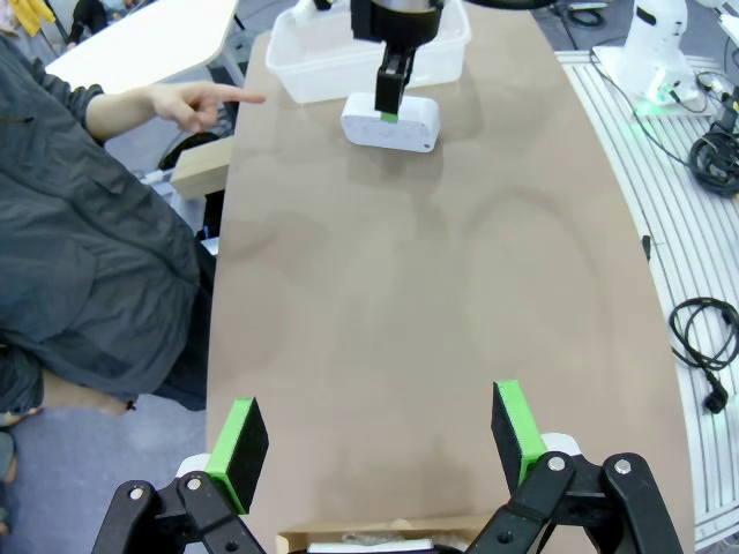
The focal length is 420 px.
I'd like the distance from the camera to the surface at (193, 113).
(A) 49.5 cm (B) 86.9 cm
A

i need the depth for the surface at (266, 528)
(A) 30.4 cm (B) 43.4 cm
B

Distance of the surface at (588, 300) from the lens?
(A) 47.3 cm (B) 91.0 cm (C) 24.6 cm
A

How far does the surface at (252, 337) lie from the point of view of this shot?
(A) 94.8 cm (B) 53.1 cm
B

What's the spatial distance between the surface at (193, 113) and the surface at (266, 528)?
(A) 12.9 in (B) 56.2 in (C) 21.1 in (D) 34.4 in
C

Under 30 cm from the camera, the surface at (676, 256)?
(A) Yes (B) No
B

